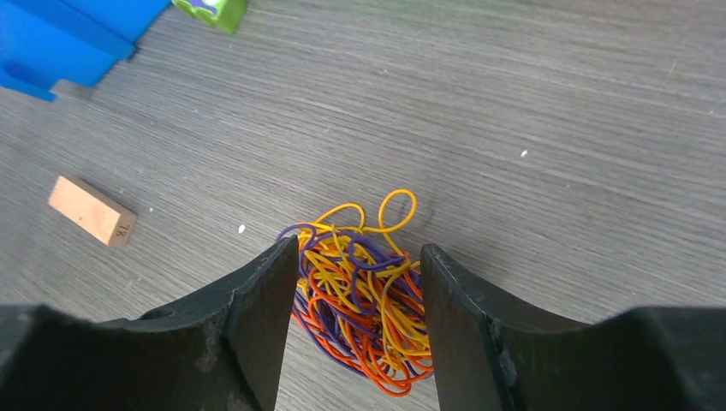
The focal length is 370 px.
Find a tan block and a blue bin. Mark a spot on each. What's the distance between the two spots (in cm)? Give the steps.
Tan block: pixel (81, 203), depth: about 27.0 cm
Blue bin: pixel (67, 38), depth: about 25.9 cm
Difference in the image plane: about 11.7 cm
Depth difference = 27.0 - 25.9 = 1.1 cm
Total distance = sqrt(difference in the image plane^2 + depth difference^2) = sqrt(11.7^2 + 1.1^2) = 11.8 cm
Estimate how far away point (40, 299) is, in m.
0.29
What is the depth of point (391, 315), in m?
0.15
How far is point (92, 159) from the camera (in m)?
0.29
